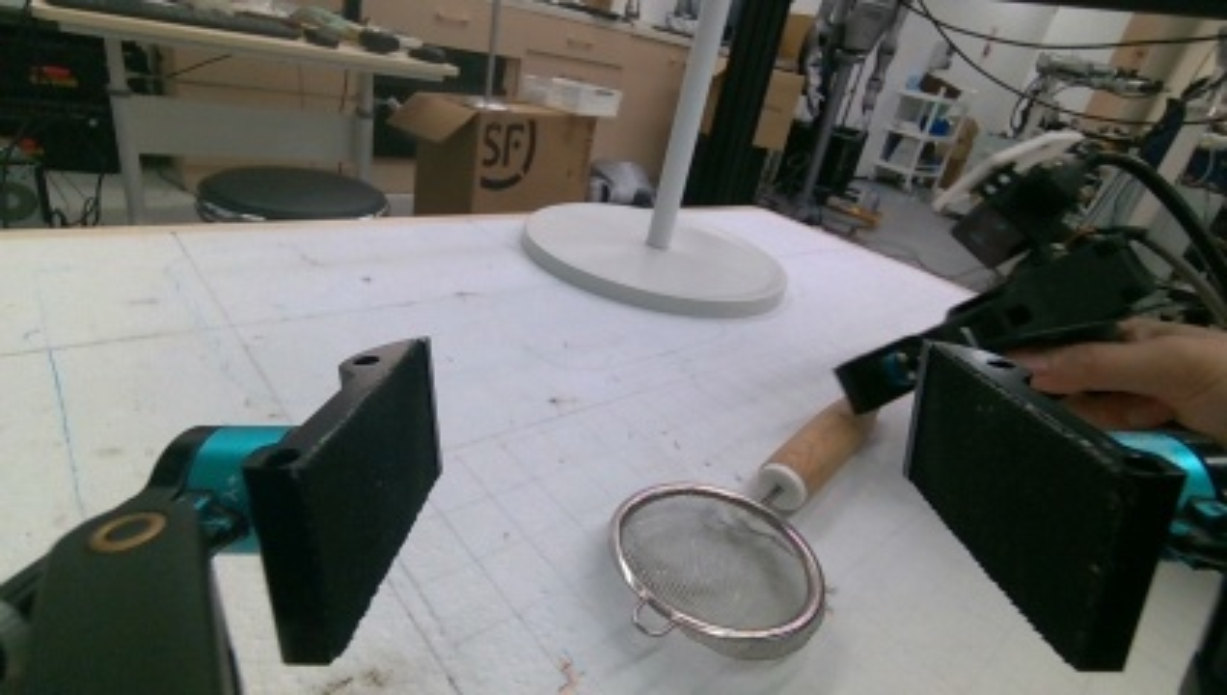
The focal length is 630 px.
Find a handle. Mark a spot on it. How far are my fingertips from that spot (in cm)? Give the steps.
Where the fingertips would meet: pixel (667, 389), depth ≈ 11.4 cm
Handle: pixel (803, 464), depth ≈ 25.1 cm
Ahead = object depth - fingertip depth = 25.1 - 11.4 = 13.7 cm
Right of the fingertips ≈ 6.6 cm
Down from the fingertips ≈ 3.9 cm
Distance = √(ahead² + right² + down²) = √(13.7² + 6.6² + 3.9²) = 15.7 cm
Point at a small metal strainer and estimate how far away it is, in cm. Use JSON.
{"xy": [719, 563], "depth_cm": 22.0}
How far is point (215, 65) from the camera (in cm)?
195.6
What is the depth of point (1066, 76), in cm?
374.6
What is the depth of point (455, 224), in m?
0.488
